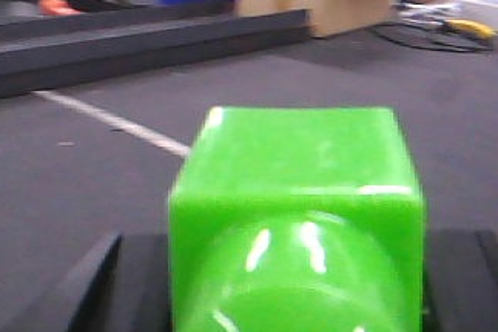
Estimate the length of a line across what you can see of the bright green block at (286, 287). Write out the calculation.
Physical size ≈ 3.2 cm
Opposite edges: (170, 286), (421, 290)
Apparent size = √((421 - 170)² + (290 - 286)²) = 251 px
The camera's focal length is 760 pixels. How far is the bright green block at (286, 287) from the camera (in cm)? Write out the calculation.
Depth = focal length × physical size / apparent size = 760 × 3.2 / 251 = 9.7 cm
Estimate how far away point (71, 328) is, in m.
0.094
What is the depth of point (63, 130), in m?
1.113
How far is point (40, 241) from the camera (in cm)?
81.4
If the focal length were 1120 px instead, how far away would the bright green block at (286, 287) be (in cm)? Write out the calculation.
Depth = focal length × physical size / apparent size = 1120 × 3.2 / 251 = 14.3 cm
